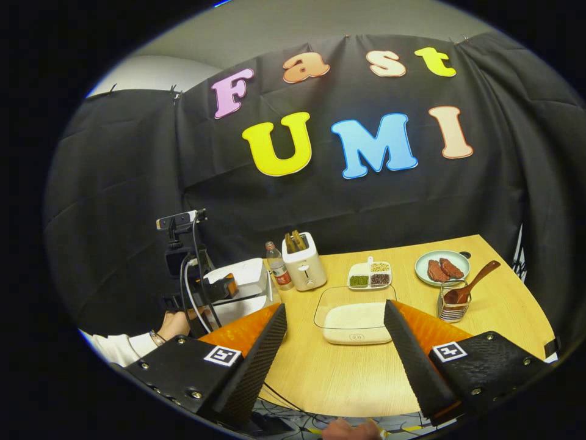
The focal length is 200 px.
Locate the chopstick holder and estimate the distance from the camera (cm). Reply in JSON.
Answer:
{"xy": [452, 305], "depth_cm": 29.6}

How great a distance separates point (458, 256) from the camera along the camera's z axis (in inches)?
20.09

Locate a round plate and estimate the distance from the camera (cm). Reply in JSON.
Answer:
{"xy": [423, 268], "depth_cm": 56.1}

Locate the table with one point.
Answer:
(368, 378)

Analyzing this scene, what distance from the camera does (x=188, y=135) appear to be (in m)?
0.90

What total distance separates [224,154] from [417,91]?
0.99 meters

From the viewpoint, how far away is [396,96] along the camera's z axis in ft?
2.06

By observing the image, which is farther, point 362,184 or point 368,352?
point 362,184

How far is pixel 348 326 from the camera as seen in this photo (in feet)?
1.41

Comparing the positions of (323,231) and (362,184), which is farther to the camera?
(323,231)

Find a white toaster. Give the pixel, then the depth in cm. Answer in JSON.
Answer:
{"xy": [305, 269], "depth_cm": 64.2}

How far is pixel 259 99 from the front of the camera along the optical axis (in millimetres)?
775

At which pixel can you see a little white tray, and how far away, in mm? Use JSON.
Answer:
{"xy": [371, 276], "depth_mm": 633}

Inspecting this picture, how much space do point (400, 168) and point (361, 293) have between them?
2.018 ft

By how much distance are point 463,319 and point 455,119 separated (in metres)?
0.94

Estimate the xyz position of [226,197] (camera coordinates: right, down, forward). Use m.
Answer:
(-0.350, -0.132, 0.971)

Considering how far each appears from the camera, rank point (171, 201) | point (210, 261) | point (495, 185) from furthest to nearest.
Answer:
point (210, 261) → point (171, 201) → point (495, 185)

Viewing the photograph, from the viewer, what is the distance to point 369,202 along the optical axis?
83.4 centimetres

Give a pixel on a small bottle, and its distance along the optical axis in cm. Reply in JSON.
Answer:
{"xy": [277, 265], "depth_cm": 68.8}

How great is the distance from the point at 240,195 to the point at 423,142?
2.990ft

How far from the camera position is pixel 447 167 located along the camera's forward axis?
0.66 meters

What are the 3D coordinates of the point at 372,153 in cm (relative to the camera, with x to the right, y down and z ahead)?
(33.3, -33.6, 75.9)

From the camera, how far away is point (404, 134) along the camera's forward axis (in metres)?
0.69
